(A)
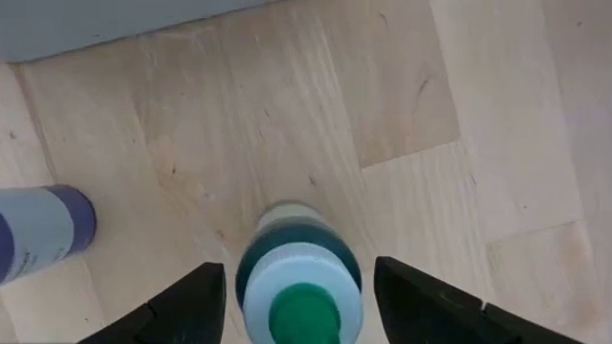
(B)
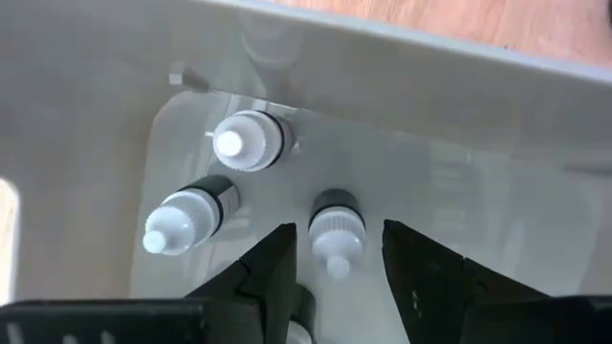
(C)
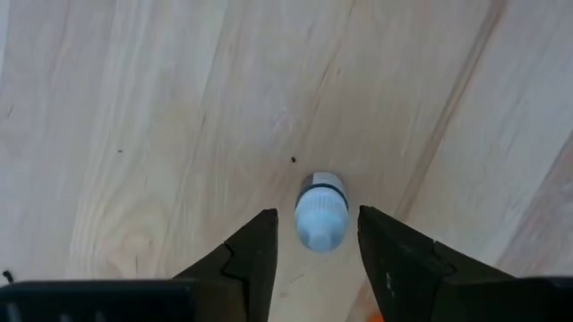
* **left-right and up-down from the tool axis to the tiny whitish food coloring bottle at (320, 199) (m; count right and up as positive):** [+0.00, +0.01]
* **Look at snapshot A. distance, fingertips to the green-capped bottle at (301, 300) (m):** 0.04
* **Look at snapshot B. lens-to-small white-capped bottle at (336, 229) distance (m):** 0.08
